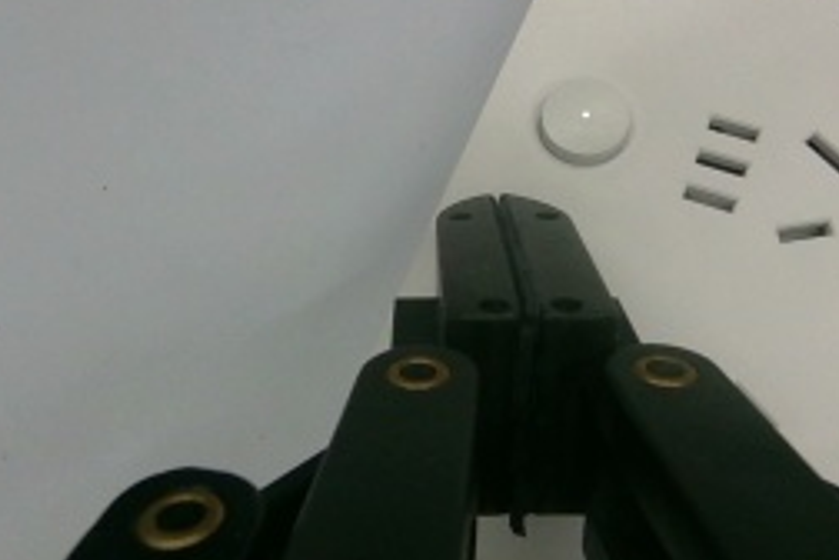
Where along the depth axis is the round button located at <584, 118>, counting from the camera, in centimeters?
12.1 cm.

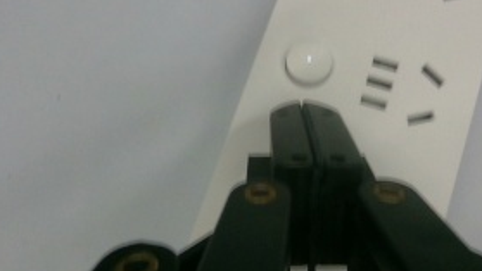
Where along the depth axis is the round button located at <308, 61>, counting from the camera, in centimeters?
12.1 cm.

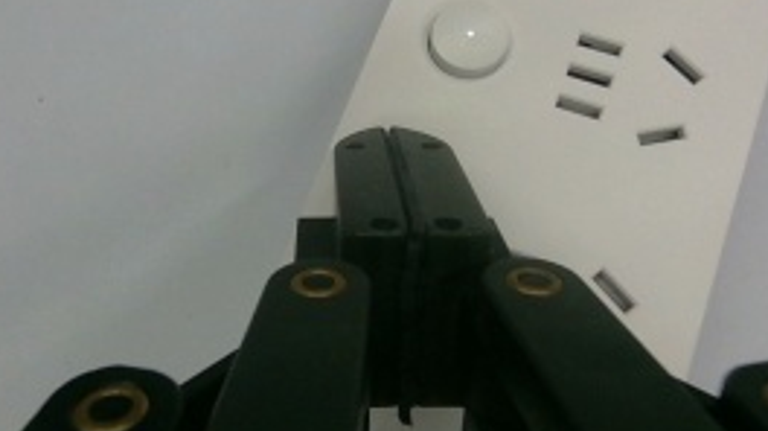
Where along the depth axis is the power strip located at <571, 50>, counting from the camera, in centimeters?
11.9 cm.

